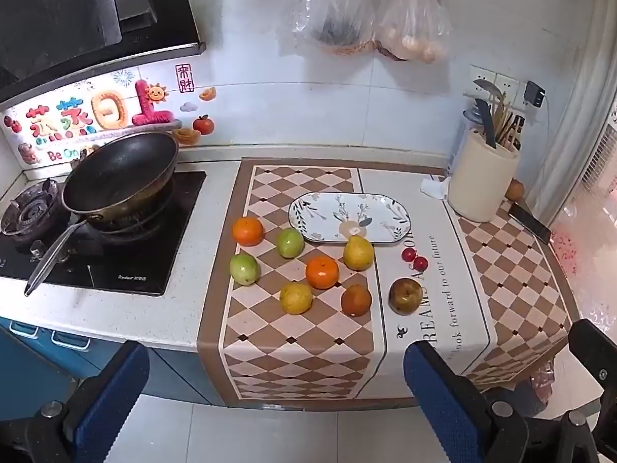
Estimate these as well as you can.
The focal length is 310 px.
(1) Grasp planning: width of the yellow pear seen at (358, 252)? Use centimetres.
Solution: 6.0 centimetres
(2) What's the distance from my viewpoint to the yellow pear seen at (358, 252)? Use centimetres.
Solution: 57.2 centimetres
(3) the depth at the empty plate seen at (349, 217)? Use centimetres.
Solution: 69.8 centimetres
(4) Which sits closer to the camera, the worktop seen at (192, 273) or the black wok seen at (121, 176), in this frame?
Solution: the worktop
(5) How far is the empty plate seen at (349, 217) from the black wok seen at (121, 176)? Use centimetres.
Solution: 59.4 centimetres
